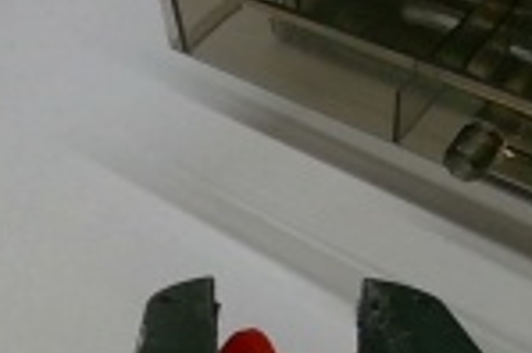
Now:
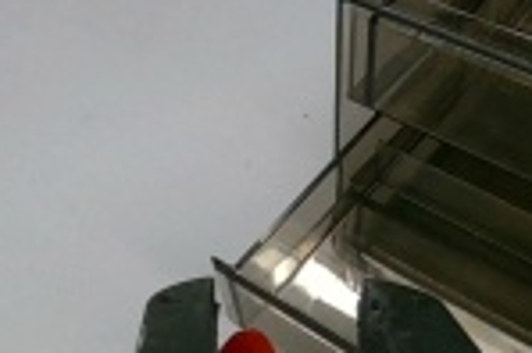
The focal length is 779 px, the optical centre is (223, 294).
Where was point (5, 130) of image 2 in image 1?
out of view
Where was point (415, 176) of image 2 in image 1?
out of view
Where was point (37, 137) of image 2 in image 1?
out of view
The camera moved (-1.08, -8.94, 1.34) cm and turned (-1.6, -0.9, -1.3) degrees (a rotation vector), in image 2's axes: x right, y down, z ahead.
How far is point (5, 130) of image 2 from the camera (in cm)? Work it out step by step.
Same point in image 1: out of view, so can't triangulate
Depth ~ 32.7 cm
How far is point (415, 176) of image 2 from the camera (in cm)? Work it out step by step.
Same point in image 1: out of view, so can't triangulate
Depth ~ 22.4 cm
